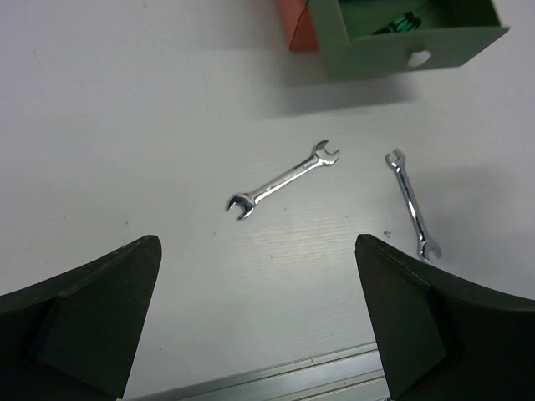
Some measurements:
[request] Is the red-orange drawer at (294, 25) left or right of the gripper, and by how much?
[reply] Probably 36 millimeters right.
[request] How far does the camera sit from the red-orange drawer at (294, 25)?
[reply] 391 millimeters.
